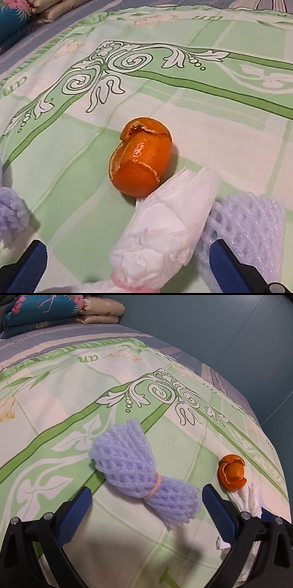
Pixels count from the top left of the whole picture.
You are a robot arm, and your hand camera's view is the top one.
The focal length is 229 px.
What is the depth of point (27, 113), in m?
0.313
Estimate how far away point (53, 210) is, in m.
0.193
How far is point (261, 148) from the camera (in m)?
0.161
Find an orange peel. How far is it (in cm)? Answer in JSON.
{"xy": [142, 161], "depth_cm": 15.4}
